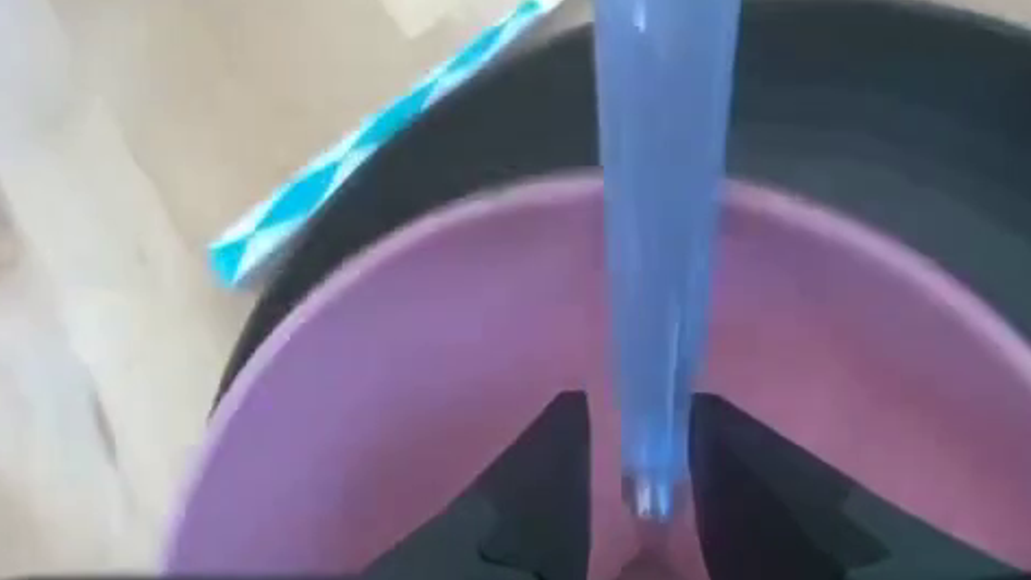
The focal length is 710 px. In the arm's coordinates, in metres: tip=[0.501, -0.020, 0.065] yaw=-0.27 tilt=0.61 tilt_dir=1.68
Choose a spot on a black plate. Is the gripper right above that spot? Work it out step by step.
Black plate: pixel (923, 116)
Where the gripper would land: (702, 444)
Error right in the image ≈ 0.053 m
Error up in the image ≈ 0.071 m
Image right, in the arm's axes = (cos(yaw), sin(yaw)) = (cos(-0.27), sin(-0.27)) = (0.964, -0.267)
Image up, in the arm's axes = (-sin(yaw), cos(yaw)) = (0.267, 0.964)
Move = error right × image right + error up × image up = 0.053 × (0.964, -0.267) + 0.071 × (0.267, 0.964) = (0.070, 0.054) m
Target = tip + move = (0.501, -0.020) + (0.070, 0.054) = (0.571, 0.034) m
Distance to move = √(0.070² + 0.054²) = 0.088 m
Lined up (within 0.02 m)? 0.088 ≥ 0.02, so no
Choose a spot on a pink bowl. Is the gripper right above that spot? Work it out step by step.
Pink bowl: pixel (423, 354)
Where the gripper would land: (702, 444)
Error right in the image ≈ -0.046 m
Error up in the image ≈ 0.015 m
Image right, in the arm's axes = (cos(yaw), sin(yaw)) = (cos(-0.27), sin(-0.27)) = (0.964, -0.267)
Image up, in the arm's axes = (-sin(yaw), cos(yaw)) = (0.267, 0.964)
Move = error right × image right + error up × image up = -0.046 × (0.964, -0.267) + 0.015 × (0.267, 0.964) = (-0.040, 0.027) m
Target = tip + move = (0.501, -0.020) + (-0.040, 0.027) = (0.461, 0.007) m
Distance to move = √((-0.040)² + 0.027²) = 0.048 m
Lined up (within 0.02 m)? 0.048 ≥ 0.02, so no
